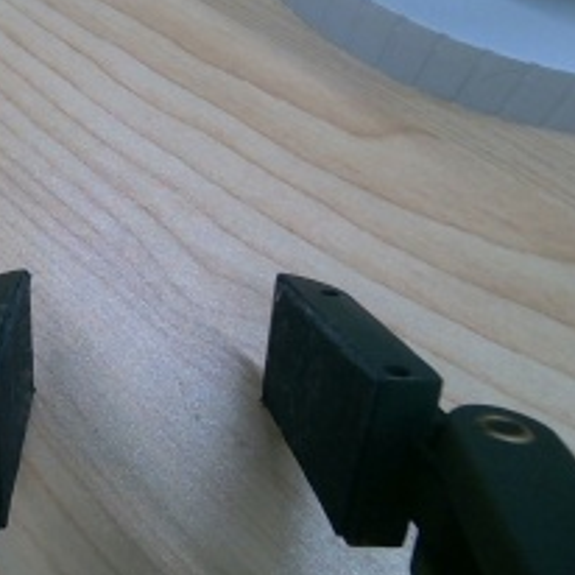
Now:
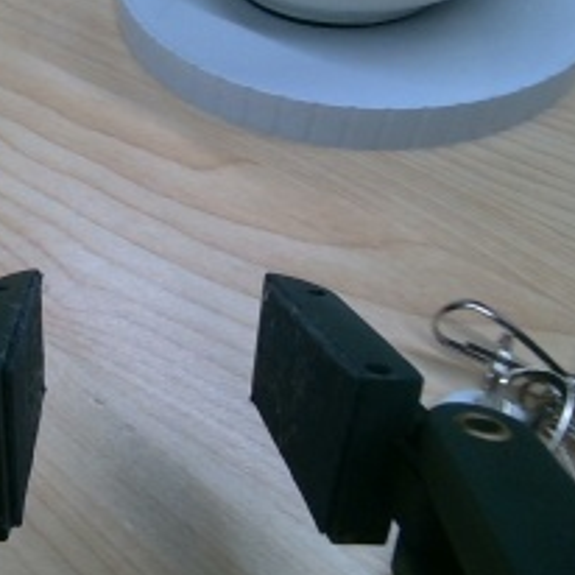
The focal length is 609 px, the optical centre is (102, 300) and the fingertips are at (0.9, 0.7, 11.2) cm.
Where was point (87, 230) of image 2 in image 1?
[215, 198]
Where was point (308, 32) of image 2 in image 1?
out of view
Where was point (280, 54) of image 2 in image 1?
out of view
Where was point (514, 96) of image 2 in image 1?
out of view
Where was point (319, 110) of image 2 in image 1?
[534, 73]
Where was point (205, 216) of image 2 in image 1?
[372, 199]
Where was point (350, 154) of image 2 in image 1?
[554, 138]
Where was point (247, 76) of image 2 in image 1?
[438, 20]
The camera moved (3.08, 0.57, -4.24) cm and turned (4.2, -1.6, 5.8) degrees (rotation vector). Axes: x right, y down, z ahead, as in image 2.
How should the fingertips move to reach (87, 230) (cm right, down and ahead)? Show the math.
In image 1: (215, 198)
Lens distortion: small
With the camera's turn undone = (215, 198) rotated by (-4.2, 1.6, -5.8) degrees = (223, 231)
Disparity in x = 223 - 87 = 136 px
Pixels from centre = 223 - 102 = 121 px
Depth = (focal length · move right - pixels from centre · move ahead) / disparity = (609 · 3.08 - 121 · (-4.24)) / 136 = (1875.72 - (-513.04)) / 136 = 2388.76 / 136 = 17.6 cm
Right of the camera = (x - centre x) · depth / focal length = (87 - 102) · 17.6 / 609 = -0.4 cm
Down from the camera = (y - centre y) · depth / focal length = (230 - 300) · 17.6 / 609 = -2.0 cm
Offset = (right, down, depth) - fingertips = (-0.4, -2.0, 17.6) - (0.9, 0.7, 11.2) = (-1.3, -2.7, 6.4) cm
Would the fingertips close on that exact spot? no
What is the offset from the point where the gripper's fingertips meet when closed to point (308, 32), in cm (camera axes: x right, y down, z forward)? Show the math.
In image 1: out of view, so can't triangulate
Depth ≈ 19.7 cm
Right of the camera = (x - centre x) · depth / focal length = (308 - 102) · 19.7 / 609 = 6.7 cm
Down from the camera = (y - centre y) · depth / focal length = (32 - 300) · 19.7 / 609 = -8.7 cm
Offset = (right, down, depth) - fingertips = (6.7, -8.7, 19.7) - (0.9, 0.7, 11.2) = (5.8, -9.4, 8.5) cm
Would the fingertips close on that exact spot? no
